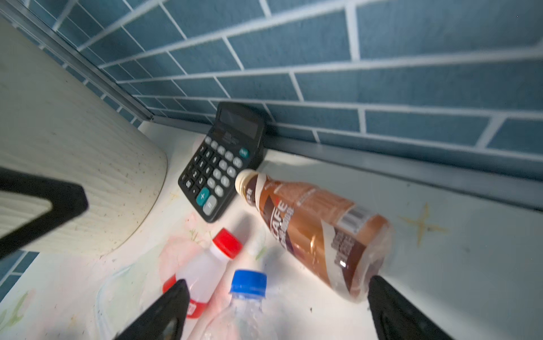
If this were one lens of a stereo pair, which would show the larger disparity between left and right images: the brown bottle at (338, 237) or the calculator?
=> the brown bottle
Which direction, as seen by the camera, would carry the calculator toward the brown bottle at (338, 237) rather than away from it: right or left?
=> right
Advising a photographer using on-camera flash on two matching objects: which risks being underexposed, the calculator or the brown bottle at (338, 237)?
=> the calculator
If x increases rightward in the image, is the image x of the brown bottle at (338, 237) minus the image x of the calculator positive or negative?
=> positive
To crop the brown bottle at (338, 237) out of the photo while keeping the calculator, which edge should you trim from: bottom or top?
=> bottom
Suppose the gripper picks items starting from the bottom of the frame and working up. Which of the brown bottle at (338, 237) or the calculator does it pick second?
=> the calculator
